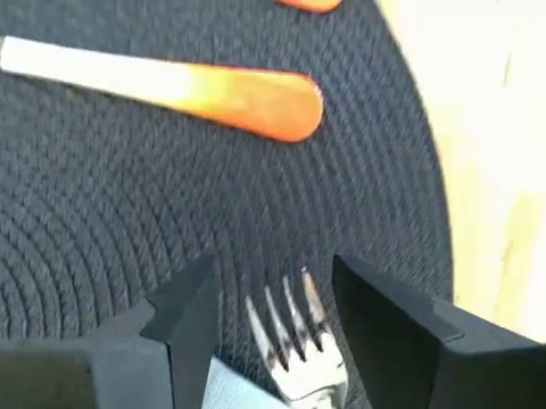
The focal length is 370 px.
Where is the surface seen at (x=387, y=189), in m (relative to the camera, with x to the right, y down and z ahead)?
(0.046, -0.006, 0.151)

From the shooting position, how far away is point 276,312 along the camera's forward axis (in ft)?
0.445

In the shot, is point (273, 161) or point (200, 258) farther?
point (273, 161)

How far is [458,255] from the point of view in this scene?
15.9cm

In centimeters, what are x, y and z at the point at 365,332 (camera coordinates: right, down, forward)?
(2.1, 3.0, 8.7)

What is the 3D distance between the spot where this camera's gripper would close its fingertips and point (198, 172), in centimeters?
4.8

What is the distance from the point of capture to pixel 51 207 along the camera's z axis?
0.118 metres

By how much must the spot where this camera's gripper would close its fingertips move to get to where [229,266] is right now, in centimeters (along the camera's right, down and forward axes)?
(-1.9, 0.2, 2.2)

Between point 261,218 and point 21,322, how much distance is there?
0.088m

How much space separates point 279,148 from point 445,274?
8.7 centimetres

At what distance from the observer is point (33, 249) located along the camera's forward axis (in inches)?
4.54

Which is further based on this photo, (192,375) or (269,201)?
(269,201)

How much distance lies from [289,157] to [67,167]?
0.255 ft

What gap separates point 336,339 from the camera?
141 mm

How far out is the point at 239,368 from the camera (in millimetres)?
132

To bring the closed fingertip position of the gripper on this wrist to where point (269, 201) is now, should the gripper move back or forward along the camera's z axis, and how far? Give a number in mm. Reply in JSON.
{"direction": "forward", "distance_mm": 28}

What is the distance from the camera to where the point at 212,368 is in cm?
12.6

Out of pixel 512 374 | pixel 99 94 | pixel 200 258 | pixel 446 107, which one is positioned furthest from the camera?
pixel 446 107

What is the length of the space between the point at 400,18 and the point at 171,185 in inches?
4.51

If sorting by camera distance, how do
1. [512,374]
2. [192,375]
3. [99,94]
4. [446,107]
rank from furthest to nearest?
[446,107], [99,94], [192,375], [512,374]

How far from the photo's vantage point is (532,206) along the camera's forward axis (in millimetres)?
171

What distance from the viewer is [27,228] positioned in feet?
0.383

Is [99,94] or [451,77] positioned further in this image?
[451,77]

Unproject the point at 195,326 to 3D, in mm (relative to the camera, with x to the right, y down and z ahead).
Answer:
(-16, 24, 72)

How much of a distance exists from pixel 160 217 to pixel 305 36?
0.280 ft

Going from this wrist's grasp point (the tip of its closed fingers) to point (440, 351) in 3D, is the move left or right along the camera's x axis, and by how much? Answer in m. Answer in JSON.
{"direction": "right", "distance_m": 0.024}

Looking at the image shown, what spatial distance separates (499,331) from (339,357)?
8.4 cm
